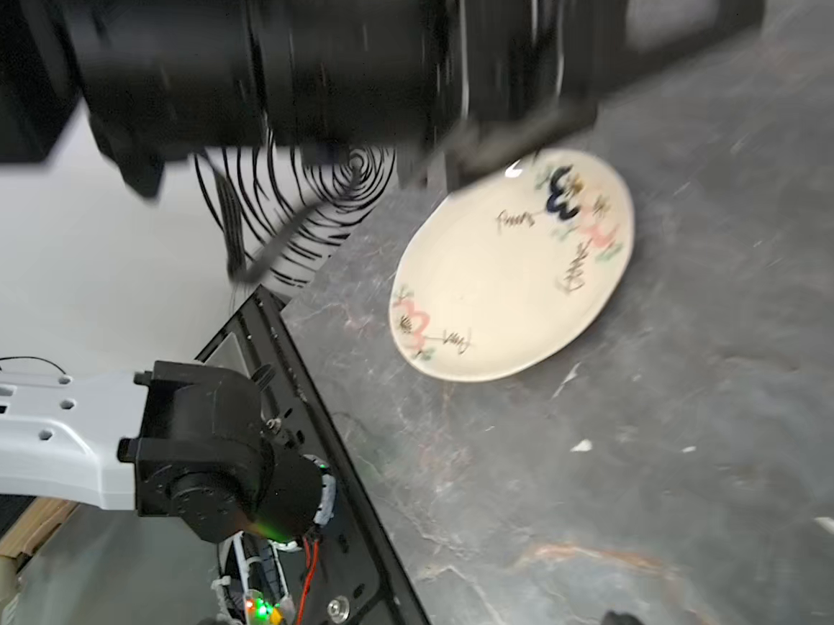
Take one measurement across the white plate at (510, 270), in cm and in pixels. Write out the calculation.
Physical size ≈ 19.8 cm
Opposite edges: (391, 329), (632, 210)
Size in pixels = √((632 - 391)² + (329 - 210)²) = 269 px
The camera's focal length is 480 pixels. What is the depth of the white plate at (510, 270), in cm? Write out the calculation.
Distance = focal length · physical size / size in pixels = 480 · 19.8 / 269 = 35.3 cm
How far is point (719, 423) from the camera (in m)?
0.26
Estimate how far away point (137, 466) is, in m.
0.26
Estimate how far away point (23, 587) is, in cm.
62.1
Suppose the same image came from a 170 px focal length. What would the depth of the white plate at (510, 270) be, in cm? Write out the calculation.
Distance = focal length · physical size / size in pixels = 170 · 19.8 / 269 = 12.5 cm
